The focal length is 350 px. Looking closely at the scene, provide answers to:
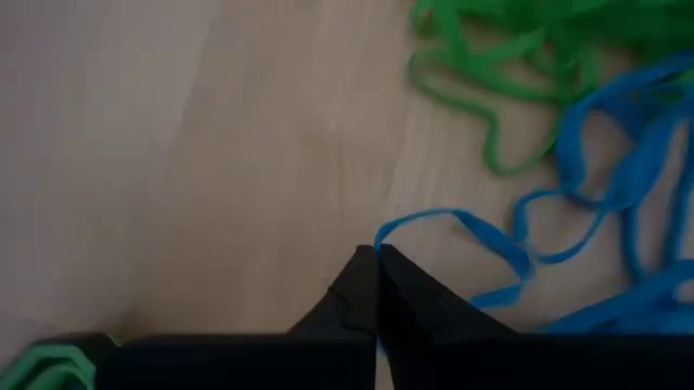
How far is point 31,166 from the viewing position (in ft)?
0.443

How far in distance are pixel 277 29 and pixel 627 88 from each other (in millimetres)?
139

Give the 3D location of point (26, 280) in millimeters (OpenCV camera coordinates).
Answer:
(-120, 31, 129)

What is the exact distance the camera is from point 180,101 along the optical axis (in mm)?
139

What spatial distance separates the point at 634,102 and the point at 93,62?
21.4 cm

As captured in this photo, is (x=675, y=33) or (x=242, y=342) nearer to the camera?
(x=242, y=342)

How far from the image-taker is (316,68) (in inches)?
5.52

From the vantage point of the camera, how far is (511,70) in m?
0.139

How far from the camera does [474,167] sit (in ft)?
0.443

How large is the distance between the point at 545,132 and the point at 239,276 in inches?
5.13

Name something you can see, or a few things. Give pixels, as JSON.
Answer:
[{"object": "blue band", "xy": [491, 237]}]

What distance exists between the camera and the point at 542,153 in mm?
134

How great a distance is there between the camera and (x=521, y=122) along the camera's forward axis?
137 millimetres

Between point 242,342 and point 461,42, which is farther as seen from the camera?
point 461,42

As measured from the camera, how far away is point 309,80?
0.458 feet

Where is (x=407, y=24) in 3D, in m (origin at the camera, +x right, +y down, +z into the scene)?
(0.024, -0.071, 0.142)

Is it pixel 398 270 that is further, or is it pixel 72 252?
pixel 72 252

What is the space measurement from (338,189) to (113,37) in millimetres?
112
